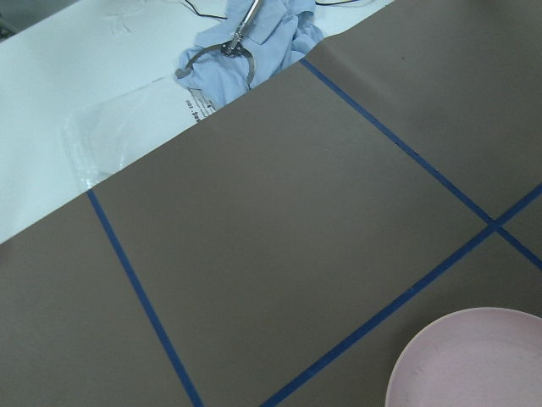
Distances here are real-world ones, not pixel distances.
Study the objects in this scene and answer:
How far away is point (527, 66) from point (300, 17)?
0.391 meters

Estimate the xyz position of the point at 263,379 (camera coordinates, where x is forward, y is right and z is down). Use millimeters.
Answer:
(431, -8, 190)

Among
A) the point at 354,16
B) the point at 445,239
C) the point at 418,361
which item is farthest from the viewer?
the point at 354,16

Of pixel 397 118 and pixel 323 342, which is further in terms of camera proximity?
pixel 397 118

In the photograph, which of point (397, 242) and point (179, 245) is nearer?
point (397, 242)

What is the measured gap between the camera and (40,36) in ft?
2.769

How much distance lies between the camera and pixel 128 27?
0.829 metres

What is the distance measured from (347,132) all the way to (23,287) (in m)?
0.490

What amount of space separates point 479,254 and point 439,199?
0.268 ft

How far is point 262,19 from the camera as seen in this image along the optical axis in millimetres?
737

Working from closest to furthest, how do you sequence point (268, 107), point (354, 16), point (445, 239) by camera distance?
point (445, 239) < point (268, 107) < point (354, 16)

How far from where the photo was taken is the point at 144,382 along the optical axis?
1.460 ft

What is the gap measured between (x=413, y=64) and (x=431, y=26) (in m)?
0.089

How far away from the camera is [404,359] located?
403 millimetres

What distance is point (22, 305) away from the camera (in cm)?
50.8

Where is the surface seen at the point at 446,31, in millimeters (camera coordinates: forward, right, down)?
(633, 282, -280)

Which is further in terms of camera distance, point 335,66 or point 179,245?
point 335,66

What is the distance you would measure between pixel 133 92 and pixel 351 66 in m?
0.416

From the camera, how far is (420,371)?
1.338 ft

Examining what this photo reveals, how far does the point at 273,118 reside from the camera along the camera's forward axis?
0.599 metres

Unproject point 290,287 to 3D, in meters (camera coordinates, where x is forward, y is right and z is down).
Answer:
(0.474, 0.023, 0.099)

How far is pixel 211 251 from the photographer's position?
510 mm

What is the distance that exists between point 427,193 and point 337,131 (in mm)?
153
